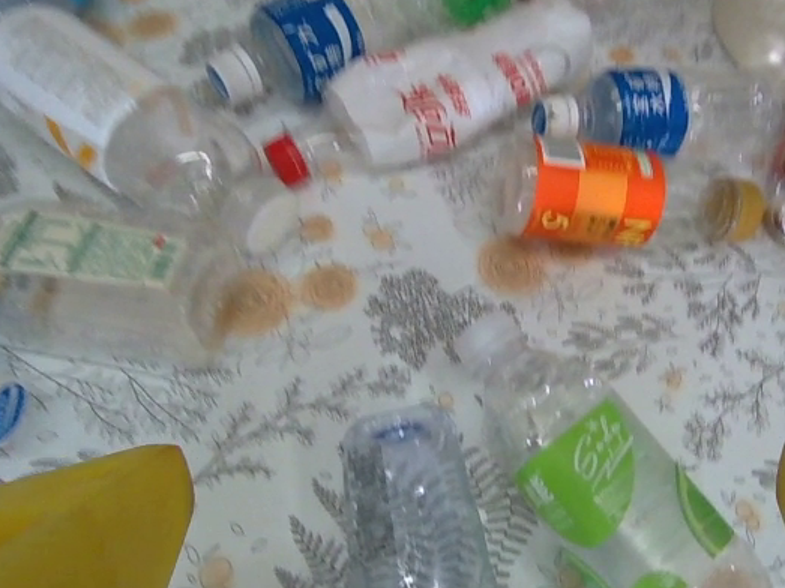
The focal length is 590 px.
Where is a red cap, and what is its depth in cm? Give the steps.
Position in the image: (281, 152)
Endpoints: (274, 138), (300, 184)
Apparent span = sqrt((300 - 274)**2 + (184 - 138)**2) = 53 px
True span ~ 3.0 cm
Depth = focal length * true span / apparent span = 590 * 3.0 / 53 = 33.4 cm
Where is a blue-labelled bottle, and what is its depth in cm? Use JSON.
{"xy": [709, 114], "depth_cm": 42.2}
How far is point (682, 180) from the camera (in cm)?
40.6
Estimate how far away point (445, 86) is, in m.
0.36
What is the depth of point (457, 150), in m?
0.39
